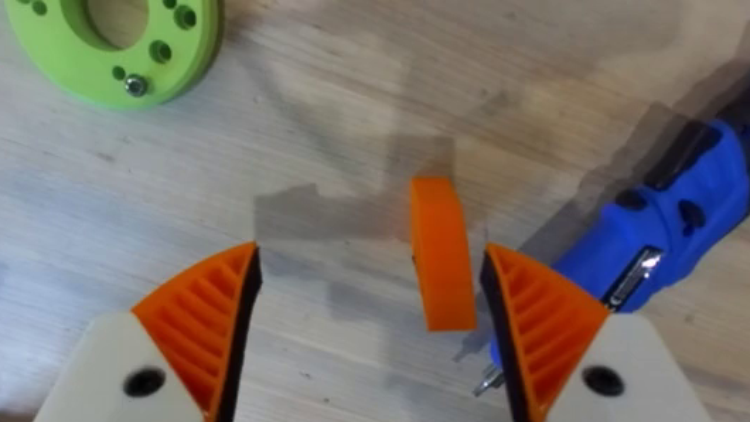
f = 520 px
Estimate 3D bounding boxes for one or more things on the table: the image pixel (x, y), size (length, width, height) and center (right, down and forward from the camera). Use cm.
- orange plastic block: [440, 249], [4.2, 2.2, 9.5], [2.6, 1.2, 23.6] cm

